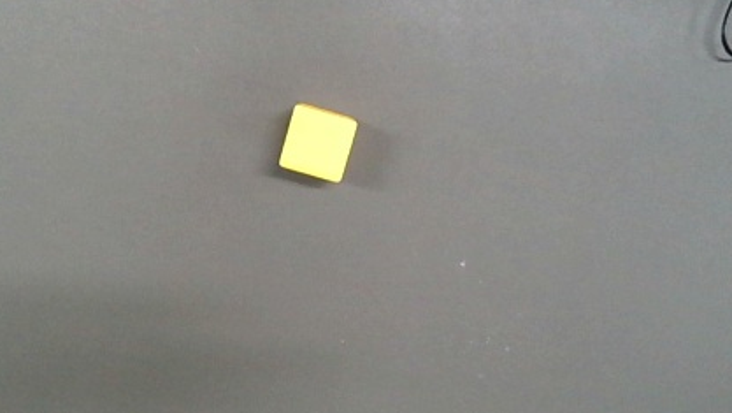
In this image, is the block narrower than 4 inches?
Yes
